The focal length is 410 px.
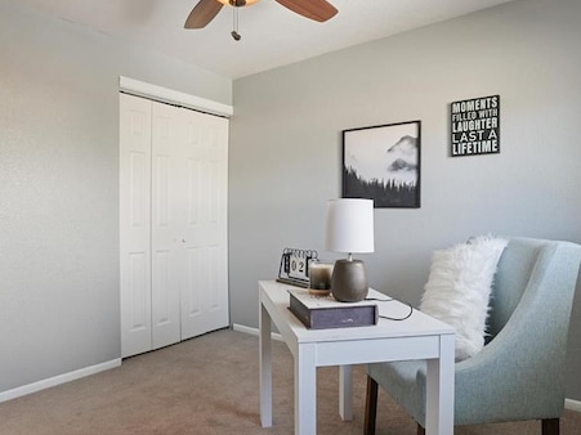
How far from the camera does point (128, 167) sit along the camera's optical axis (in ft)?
10.0

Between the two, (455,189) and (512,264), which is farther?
(455,189)

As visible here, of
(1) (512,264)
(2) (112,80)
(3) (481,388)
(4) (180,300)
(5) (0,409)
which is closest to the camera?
(3) (481,388)

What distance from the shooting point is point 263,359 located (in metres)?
2.16

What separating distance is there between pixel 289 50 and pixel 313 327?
251 cm

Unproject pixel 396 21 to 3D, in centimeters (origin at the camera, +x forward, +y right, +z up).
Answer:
(276, 69, 129)

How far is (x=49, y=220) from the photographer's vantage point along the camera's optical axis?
2.55 m

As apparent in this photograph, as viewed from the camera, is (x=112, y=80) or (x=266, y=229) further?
(x=266, y=229)

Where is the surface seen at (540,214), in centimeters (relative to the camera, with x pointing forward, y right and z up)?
(246, 143, 2)

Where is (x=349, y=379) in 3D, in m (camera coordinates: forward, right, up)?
(2.20, 0.31, -0.85)

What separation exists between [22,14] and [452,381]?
297 centimetres

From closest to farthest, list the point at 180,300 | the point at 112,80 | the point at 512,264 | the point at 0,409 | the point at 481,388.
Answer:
1. the point at 481,388
2. the point at 512,264
3. the point at 0,409
4. the point at 112,80
5. the point at 180,300

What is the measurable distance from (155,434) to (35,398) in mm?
928

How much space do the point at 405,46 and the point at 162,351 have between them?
9.56 ft

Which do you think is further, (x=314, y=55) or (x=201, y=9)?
(x=314, y=55)

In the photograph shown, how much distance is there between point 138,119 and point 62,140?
654mm

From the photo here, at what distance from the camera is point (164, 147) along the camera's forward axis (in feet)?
10.9

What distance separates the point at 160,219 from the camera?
3.31 meters

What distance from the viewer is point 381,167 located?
120 inches

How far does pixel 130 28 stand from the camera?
2.78 metres

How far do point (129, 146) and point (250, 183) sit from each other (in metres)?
1.13

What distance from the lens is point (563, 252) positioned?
63.6 inches

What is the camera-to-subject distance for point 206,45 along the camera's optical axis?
309 centimetres
